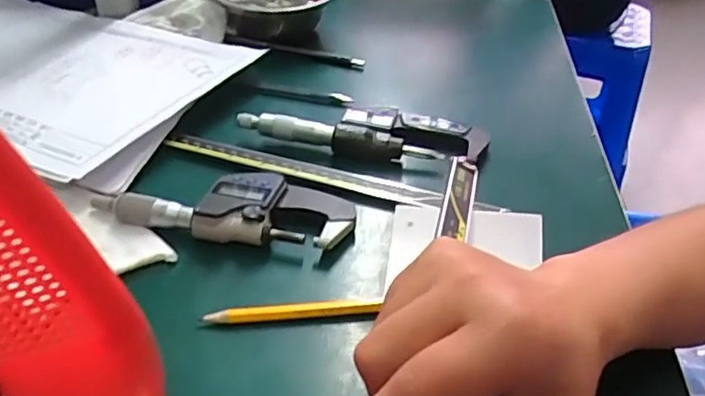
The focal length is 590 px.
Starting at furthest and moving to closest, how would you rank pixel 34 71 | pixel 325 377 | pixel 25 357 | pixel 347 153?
pixel 34 71 > pixel 347 153 > pixel 325 377 > pixel 25 357

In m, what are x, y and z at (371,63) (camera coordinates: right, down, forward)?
(0.026, -0.176, 0.775)

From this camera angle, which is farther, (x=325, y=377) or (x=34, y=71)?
(x=34, y=71)

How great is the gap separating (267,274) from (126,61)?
25.6cm

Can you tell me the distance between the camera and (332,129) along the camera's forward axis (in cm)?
42.4

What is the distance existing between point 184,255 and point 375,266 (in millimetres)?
114

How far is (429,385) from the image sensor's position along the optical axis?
17.9 centimetres

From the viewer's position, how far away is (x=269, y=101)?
0.485 m

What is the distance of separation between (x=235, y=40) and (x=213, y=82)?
4.49 inches

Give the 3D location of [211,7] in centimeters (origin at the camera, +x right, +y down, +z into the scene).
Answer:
(-12.5, -16.8, 52.6)

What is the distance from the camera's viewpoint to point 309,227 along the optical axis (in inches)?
14.57

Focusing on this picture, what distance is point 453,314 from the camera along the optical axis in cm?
19.2

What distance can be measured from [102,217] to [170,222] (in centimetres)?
4.6

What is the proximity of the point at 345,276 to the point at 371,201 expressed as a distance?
7.1 centimetres

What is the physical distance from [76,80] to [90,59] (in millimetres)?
34

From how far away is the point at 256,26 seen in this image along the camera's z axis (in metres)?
0.537

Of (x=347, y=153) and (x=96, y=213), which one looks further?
(x=347, y=153)

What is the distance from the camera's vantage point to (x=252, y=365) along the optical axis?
30.4cm

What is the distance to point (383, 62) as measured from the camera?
0.780 meters

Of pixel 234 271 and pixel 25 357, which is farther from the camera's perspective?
pixel 234 271

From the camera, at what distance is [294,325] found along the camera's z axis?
31.4 cm

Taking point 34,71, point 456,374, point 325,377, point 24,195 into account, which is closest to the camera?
point 456,374

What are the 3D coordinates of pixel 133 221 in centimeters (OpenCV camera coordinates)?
(-13.4, 1.4, 36.2)
